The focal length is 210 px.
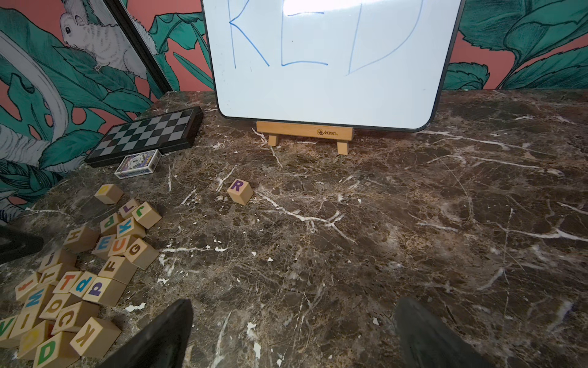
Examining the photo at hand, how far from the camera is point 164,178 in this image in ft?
1.514

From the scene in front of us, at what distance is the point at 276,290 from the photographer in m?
0.273

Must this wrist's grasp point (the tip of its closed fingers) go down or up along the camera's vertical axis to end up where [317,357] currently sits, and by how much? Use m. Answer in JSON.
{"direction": "down", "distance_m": 0.120}

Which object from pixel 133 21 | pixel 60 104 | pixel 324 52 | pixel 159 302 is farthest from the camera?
pixel 133 21

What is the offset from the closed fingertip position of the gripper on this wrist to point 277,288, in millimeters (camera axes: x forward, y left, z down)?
(180, 19, 72)

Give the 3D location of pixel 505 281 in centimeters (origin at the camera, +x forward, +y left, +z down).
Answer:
(23.4, -24.4, 9.7)

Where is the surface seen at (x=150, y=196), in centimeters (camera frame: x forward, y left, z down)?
(43.2, 29.5, 1.3)

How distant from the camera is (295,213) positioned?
13.42 inches

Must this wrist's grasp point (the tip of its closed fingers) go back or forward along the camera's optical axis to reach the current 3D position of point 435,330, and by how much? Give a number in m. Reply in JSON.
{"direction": "back", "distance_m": 0.027}

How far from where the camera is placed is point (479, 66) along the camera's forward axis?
1.458 feet

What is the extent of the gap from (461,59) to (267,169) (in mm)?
476

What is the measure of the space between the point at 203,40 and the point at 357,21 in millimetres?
505

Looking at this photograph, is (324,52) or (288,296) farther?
(324,52)

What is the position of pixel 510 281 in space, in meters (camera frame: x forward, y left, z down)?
(0.232, -0.250, 0.097)

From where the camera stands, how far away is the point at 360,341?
0.739ft

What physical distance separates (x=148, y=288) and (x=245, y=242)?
156mm

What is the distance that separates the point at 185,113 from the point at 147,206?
30.1 cm

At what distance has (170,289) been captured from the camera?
301mm

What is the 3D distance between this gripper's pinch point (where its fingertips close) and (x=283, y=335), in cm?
18.3

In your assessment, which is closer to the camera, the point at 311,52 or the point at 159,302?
the point at 159,302

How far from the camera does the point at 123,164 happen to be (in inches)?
19.27

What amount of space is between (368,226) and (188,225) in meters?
0.304

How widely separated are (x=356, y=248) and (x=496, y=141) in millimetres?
310

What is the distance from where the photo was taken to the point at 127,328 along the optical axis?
278 mm

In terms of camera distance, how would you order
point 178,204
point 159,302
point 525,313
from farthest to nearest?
1. point 178,204
2. point 159,302
3. point 525,313

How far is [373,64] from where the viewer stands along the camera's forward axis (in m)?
0.319

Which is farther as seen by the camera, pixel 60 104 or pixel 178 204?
pixel 60 104
